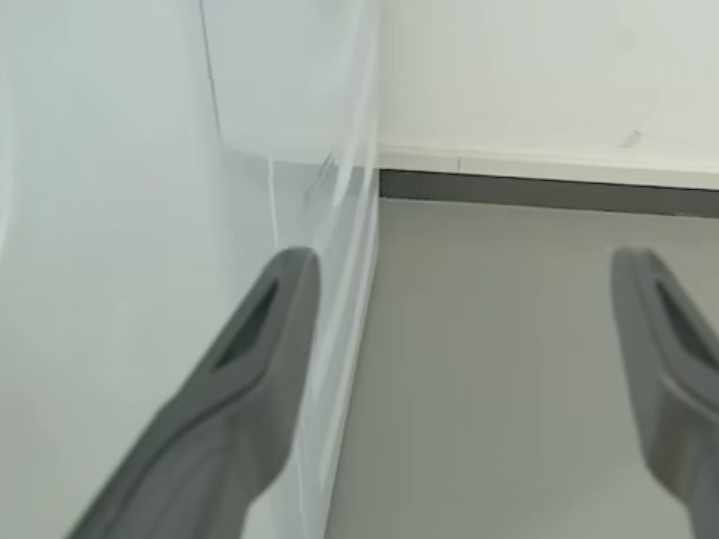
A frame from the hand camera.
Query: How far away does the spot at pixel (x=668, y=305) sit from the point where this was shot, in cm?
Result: Approximately 9.5 cm
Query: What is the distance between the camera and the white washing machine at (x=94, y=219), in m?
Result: Approximately 0.289 m
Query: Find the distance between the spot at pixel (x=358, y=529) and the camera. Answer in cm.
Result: Approximately 61.7 cm
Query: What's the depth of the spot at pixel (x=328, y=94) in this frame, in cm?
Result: Approximately 46.7 cm
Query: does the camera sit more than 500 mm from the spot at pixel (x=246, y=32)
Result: No
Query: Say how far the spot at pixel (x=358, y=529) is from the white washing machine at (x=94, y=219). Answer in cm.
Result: Approximately 41.1 cm
